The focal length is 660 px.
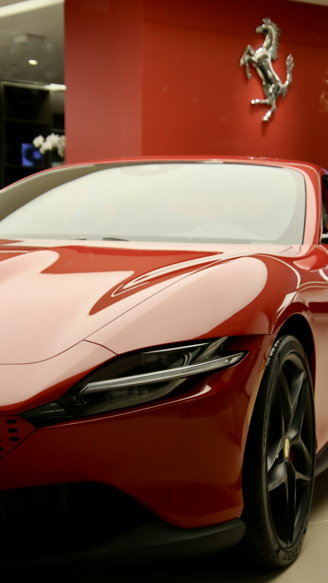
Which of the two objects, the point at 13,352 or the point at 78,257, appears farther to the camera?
the point at 78,257

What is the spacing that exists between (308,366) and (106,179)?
1113 mm

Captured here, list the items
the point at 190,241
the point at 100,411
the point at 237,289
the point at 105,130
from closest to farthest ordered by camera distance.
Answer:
the point at 100,411 < the point at 237,289 < the point at 190,241 < the point at 105,130

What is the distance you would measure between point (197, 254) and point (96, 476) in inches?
26.9

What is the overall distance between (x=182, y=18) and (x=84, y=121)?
58.2 inches

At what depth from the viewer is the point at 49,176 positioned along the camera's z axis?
101 inches

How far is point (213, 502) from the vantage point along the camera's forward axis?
122cm

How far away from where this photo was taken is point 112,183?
7.75ft

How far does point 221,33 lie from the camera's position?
7.17 meters

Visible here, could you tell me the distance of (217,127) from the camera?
7.22 m

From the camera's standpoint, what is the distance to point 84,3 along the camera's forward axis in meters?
6.96

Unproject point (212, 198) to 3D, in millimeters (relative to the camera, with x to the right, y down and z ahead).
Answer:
(161, -306, 2168)

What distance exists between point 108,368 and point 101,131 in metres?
6.06

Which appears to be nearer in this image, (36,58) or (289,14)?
(289,14)

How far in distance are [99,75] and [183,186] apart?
201 inches

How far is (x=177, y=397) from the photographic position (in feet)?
3.88

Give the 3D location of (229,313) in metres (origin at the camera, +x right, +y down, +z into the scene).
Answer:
(0.13, 0.04, 1.30)

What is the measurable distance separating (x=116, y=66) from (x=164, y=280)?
5.89 m

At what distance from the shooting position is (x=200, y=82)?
705 cm

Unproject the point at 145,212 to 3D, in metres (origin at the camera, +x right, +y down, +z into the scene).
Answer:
(-0.06, -0.26, 2.17)

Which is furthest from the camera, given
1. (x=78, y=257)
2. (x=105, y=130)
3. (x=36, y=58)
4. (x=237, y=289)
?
(x=36, y=58)

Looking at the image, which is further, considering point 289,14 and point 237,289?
point 289,14

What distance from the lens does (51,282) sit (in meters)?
1.46
